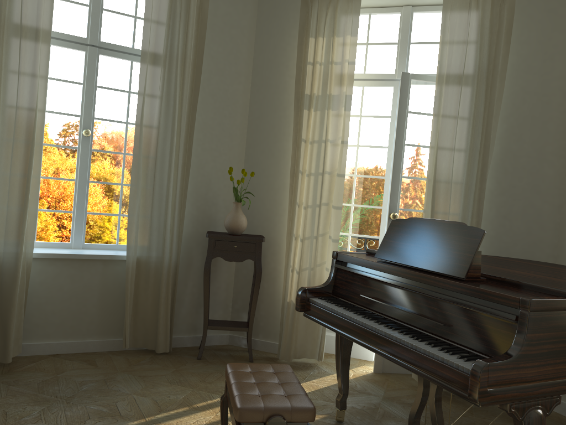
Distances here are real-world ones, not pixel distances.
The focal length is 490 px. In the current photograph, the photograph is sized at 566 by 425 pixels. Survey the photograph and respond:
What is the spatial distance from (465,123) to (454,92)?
27 centimetres

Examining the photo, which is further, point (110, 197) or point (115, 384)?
point (110, 197)

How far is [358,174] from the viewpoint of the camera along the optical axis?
4784 mm

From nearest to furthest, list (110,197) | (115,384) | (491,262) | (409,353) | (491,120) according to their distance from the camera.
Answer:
(409,353) < (491,262) < (115,384) < (491,120) < (110,197)

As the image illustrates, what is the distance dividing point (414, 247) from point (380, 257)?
26 cm

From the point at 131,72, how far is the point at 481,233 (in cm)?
353

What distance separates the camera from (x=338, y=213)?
4.35m

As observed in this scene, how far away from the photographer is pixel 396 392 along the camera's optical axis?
3.98 m

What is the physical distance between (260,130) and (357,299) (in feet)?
7.53

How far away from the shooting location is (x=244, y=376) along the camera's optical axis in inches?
97.7

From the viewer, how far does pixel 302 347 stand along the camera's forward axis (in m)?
4.51

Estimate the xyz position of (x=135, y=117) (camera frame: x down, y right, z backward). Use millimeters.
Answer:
(-898, -1401, -4645)

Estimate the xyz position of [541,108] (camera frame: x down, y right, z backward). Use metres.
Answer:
(-0.84, 2.11, -4.00)

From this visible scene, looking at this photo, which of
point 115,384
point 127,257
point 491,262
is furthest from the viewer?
point 127,257

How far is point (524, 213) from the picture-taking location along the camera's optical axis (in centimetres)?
403

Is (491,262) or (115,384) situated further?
(115,384)

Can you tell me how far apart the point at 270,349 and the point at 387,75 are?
9.35ft

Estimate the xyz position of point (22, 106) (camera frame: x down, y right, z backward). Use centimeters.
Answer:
(-82, -200, -378)

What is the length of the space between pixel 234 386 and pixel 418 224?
1.36 meters

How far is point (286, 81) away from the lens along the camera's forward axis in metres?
4.69

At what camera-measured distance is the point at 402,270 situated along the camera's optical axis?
2.70 metres

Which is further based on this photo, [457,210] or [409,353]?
[457,210]

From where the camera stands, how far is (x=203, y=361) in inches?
170
